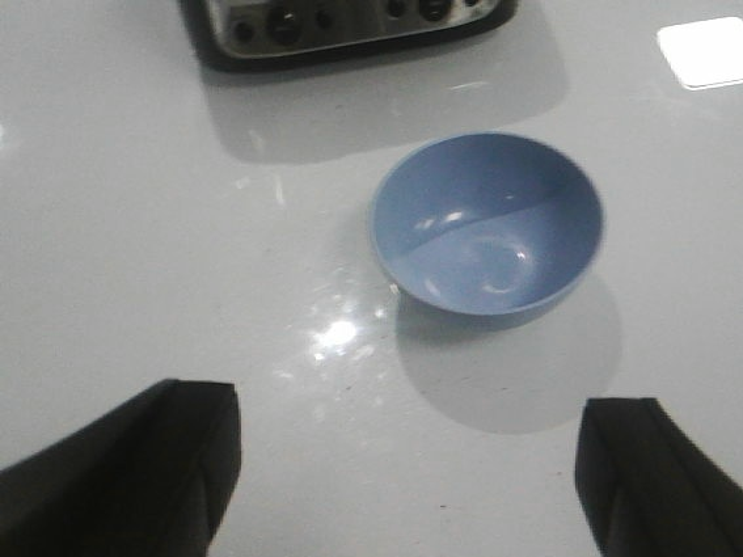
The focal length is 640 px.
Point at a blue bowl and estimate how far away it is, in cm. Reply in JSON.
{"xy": [488, 223], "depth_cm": 42.7}
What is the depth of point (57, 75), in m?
0.551
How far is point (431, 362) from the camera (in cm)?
38.2
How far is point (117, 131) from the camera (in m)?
0.507
